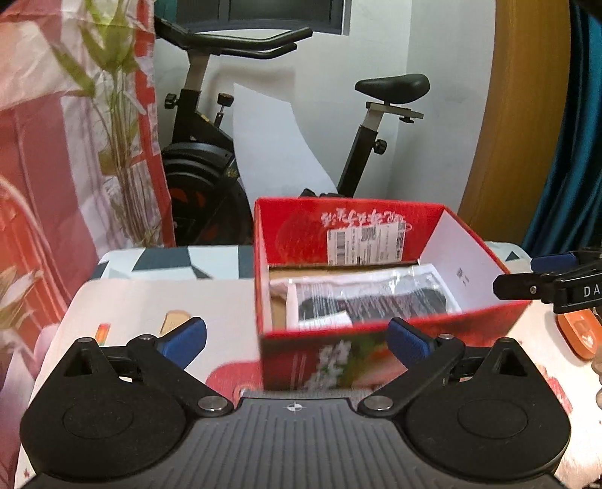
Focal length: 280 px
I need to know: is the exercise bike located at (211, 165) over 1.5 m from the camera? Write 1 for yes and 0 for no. 0
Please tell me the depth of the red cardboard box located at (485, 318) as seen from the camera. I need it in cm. About 22.8 cm
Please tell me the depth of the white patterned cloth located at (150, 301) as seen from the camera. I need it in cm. About 37.6 cm
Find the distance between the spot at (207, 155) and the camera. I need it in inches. About 32.4 in
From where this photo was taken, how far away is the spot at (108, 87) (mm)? About 387 mm
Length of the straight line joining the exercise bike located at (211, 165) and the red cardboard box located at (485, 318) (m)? About 0.839 m
